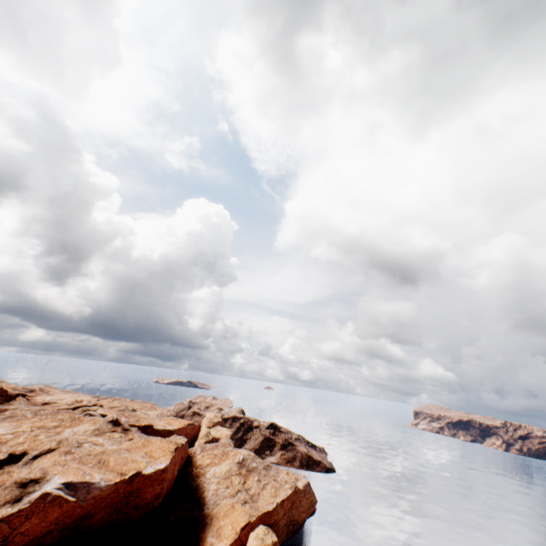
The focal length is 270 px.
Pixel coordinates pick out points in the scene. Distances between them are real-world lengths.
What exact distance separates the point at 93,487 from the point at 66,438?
13.4 m

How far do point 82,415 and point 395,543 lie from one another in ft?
213

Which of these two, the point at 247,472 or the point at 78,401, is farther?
the point at 78,401

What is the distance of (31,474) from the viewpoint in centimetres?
2878

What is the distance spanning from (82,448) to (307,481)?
122 feet

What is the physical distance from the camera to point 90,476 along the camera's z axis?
103ft

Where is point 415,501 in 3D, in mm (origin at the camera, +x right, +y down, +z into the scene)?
(34763, 55851, 66812)

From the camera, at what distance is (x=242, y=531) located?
1463 inches

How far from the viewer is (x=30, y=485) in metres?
27.7

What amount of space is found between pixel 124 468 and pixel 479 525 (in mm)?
73984

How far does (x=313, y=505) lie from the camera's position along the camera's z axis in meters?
48.8

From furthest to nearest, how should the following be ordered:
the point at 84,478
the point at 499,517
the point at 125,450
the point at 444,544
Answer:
the point at 499,517 → the point at 444,544 → the point at 125,450 → the point at 84,478

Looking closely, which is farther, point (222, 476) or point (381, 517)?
point (381, 517)

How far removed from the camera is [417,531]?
2090 inches

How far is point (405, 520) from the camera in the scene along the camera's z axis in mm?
56438

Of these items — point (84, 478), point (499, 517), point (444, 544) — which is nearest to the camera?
point (84, 478)

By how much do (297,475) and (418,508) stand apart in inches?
1413

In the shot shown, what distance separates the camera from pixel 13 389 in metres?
65.5

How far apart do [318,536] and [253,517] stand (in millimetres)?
16644

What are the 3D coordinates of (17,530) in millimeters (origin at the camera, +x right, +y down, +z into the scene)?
(-22726, 22877, 24281)

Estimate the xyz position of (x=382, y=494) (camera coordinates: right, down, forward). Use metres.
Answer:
(27.33, 55.19, 68.06)

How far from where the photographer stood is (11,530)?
24.2m

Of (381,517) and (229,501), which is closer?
(229,501)
